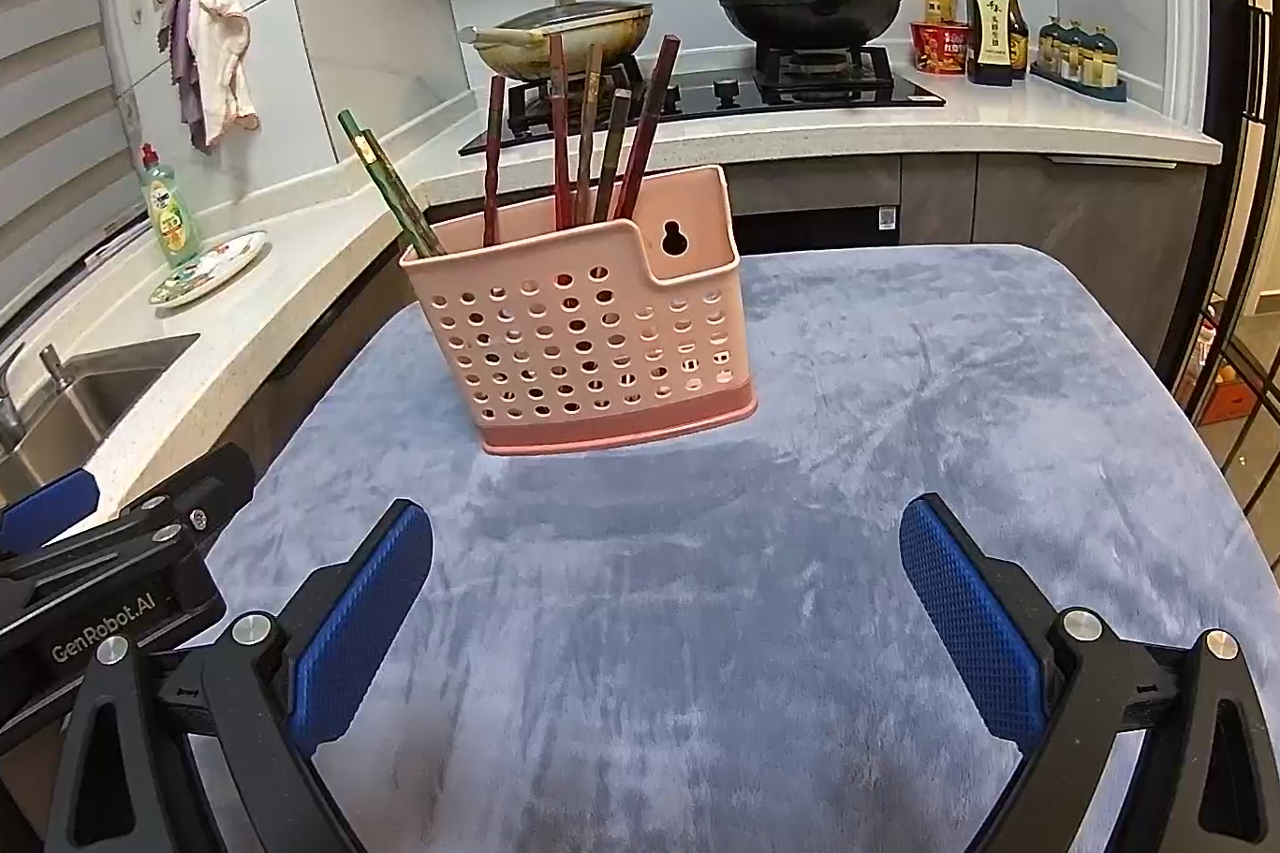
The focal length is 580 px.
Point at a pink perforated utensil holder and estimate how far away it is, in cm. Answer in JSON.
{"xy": [587, 337], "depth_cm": 32.0}
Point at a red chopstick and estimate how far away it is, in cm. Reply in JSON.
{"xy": [561, 126], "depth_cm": 30.8}
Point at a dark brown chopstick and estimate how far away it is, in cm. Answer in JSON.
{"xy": [670, 41], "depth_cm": 23.7}
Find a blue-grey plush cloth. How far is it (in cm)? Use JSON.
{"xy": [665, 692], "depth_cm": 22.1}
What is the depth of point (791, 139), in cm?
70.4
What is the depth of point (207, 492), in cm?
11.0
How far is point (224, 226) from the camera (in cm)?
80.4
